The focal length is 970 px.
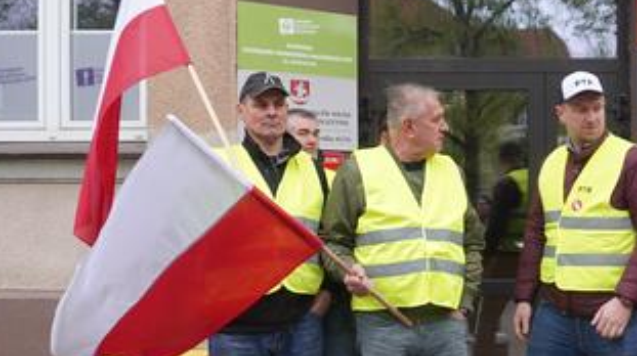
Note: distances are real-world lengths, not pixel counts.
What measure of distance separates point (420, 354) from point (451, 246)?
1.52 ft

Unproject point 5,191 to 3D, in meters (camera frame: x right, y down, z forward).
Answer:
(-1.82, 0.09, 6.00)

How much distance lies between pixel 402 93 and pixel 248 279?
40.0 inches

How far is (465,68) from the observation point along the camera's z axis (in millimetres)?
6015

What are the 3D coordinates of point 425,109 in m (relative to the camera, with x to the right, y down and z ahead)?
(0.43, -0.28, 3.91)

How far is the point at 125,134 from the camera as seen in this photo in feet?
19.8

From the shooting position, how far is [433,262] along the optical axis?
3.84 meters

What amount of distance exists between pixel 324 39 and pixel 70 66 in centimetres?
162

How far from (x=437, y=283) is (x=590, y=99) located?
1021mm

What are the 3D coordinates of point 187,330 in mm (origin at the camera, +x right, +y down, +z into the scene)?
(-459, 543, 3504)

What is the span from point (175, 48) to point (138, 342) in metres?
1.23

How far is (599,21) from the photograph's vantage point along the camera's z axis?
607 cm

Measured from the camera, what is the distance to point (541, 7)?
241 inches

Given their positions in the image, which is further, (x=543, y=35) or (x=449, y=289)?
(x=543, y=35)

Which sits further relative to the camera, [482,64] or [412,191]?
[482,64]

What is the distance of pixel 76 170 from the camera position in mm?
5908

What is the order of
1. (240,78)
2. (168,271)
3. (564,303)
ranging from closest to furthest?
1. (168,271)
2. (564,303)
3. (240,78)

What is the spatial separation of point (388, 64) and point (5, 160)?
233 centimetres

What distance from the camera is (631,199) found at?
12.7 feet

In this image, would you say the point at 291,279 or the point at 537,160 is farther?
the point at 537,160

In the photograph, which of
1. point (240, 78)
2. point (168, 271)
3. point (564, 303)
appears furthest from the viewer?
point (240, 78)

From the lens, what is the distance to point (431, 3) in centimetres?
620

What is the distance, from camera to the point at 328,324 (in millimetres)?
4455
